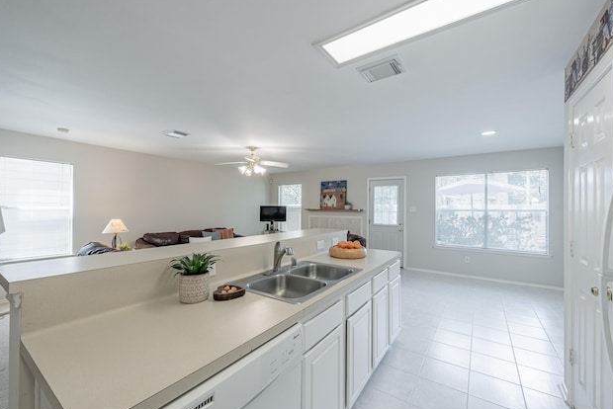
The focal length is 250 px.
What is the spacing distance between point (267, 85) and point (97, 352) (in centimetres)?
204

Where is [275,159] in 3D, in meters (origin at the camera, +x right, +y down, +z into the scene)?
(-0.68, -0.99, 5.55)

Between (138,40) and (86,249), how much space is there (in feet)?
8.74

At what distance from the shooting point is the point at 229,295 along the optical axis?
1.31 metres

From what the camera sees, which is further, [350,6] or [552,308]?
[552,308]

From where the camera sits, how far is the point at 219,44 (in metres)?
1.66

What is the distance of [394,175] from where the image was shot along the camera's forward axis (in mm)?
5675

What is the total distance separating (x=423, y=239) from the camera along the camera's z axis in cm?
528

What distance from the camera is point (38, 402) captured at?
857 mm

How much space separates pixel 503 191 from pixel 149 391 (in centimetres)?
563

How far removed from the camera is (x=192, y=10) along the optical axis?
1.37 m

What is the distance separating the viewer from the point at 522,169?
171 inches

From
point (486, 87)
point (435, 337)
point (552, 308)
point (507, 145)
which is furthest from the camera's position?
point (507, 145)

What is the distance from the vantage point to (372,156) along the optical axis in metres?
5.13

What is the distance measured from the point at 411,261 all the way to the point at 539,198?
2455 millimetres

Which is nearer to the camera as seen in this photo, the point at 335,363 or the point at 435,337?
the point at 335,363

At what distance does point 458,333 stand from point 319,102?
2.86m

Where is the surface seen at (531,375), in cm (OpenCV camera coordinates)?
(184, 141, 203)

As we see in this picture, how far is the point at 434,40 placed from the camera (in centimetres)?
156

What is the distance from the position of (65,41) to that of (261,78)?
125 cm

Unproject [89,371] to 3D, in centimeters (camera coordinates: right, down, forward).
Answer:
(-64, 49, 74)

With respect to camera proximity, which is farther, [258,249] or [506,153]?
[506,153]

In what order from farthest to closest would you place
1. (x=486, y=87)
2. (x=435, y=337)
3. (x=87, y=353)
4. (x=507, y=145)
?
(x=507, y=145)
(x=435, y=337)
(x=486, y=87)
(x=87, y=353)
